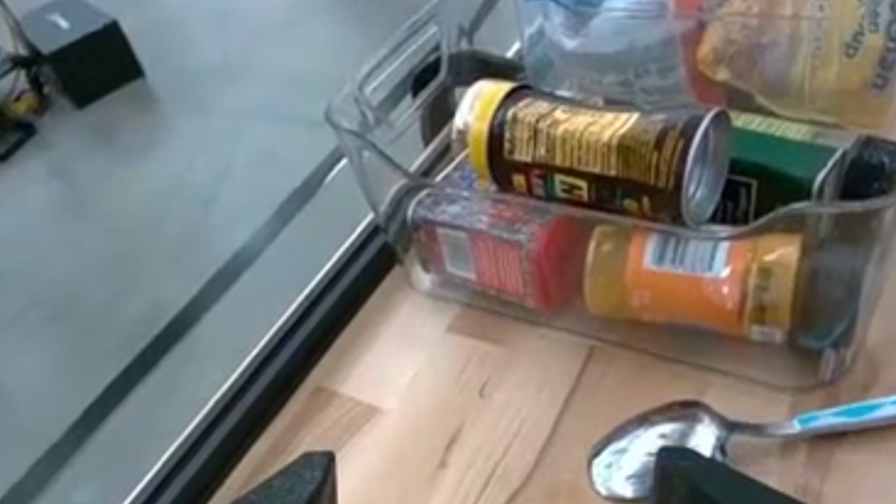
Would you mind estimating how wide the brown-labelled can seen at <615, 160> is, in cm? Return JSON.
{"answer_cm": 4.3}
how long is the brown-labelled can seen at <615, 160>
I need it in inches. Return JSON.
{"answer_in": 4.9}
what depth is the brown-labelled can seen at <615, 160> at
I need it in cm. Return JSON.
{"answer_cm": 33.1}
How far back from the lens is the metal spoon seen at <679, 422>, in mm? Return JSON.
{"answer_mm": 334}
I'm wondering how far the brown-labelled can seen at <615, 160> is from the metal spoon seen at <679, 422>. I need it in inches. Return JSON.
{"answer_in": 4.4}
